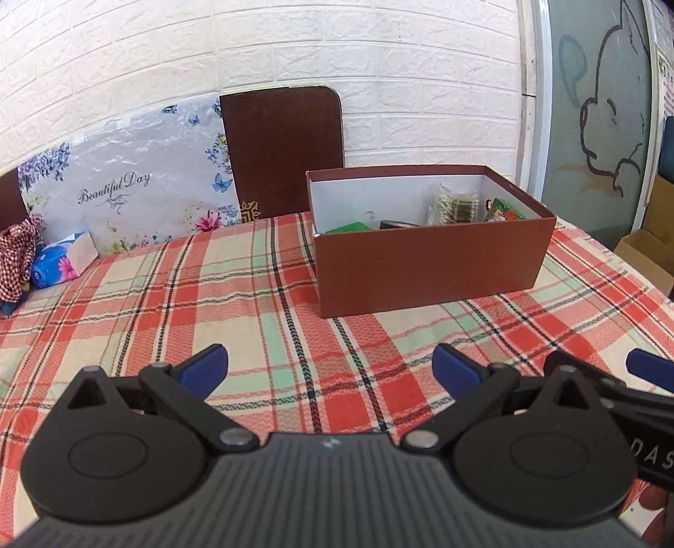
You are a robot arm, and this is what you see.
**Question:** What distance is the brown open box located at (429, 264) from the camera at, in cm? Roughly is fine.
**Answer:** 30 cm.

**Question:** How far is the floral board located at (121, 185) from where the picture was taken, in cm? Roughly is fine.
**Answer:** 47 cm.

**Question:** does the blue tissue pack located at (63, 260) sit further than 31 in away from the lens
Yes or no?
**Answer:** No.

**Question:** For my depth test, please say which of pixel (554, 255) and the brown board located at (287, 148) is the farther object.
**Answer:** The brown board located at (287, 148).

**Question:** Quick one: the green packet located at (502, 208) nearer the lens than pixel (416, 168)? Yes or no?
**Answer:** Yes.

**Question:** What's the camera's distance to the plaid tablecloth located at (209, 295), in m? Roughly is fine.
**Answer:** 0.38 m.

